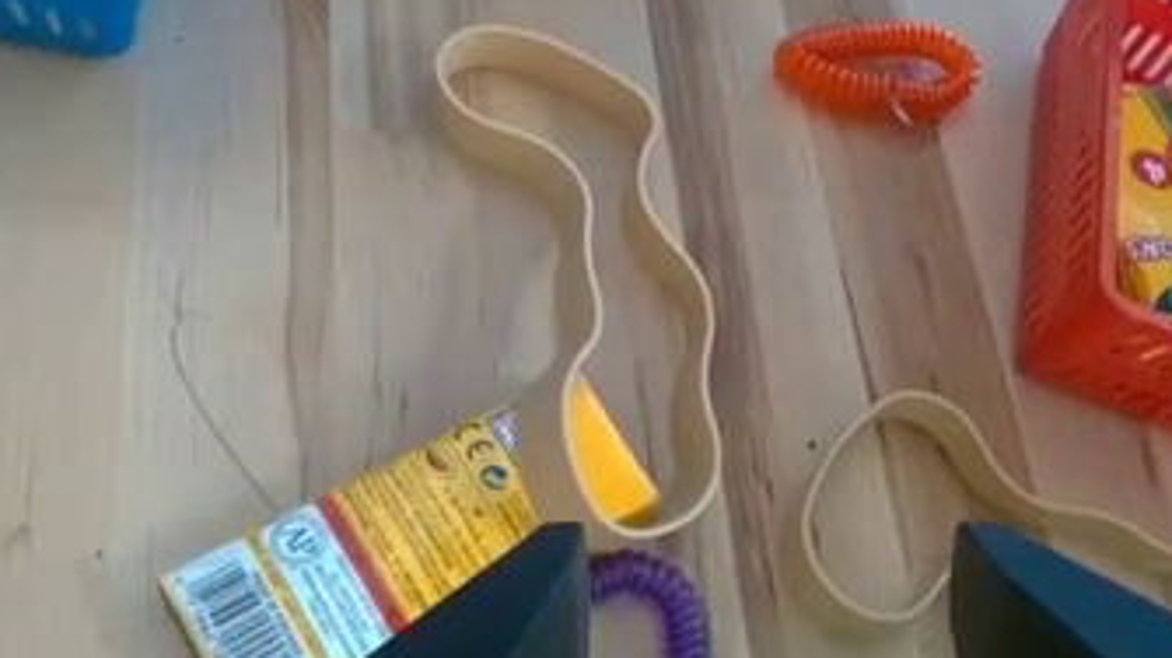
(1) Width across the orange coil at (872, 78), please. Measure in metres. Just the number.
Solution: 0.031
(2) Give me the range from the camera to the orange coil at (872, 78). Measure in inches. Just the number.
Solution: 13.1
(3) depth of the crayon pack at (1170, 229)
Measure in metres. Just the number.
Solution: 0.327
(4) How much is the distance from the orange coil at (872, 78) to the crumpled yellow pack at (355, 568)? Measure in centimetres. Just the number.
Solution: 20.5
